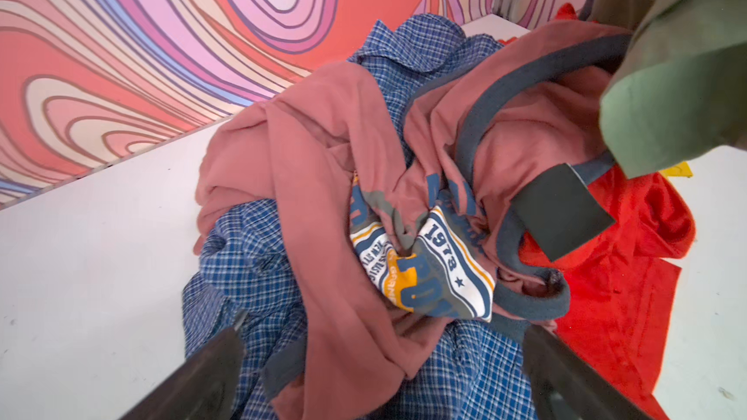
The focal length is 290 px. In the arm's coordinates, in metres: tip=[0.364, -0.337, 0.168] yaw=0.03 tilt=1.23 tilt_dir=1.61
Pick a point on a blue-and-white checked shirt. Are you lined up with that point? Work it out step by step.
Blue-and-white checked shirt: at (250, 265)
Going straight down, the gripper lands at: (382, 397)
Error right in the picture ≈ -0.085 m
Error up in the picture ≈ 0.066 m
Picture right, in the arm's axes = (cos(yaw), sin(yaw)) = (cos(0.03), sin(0.03)) = (1.000, 0.030)
Picture up, in the arm's axes = (-sin(yaw), cos(yaw)) = (-0.030, 1.000)
Move = error right * picture right + error up * picture up = -0.085 * (1.000, 0.030) + 0.066 * (-0.030, 1.000) = (-0.087, 0.063) m
Goal = tip + move = (0.364, -0.337) + (-0.087, 0.063) = (0.277, -0.274) m
Length of the move = sqrt((-0.087)^2 + 0.063^2) = 0.107 m
Lined up (within 0.02 m)? 0.107 >= 0.02, so no
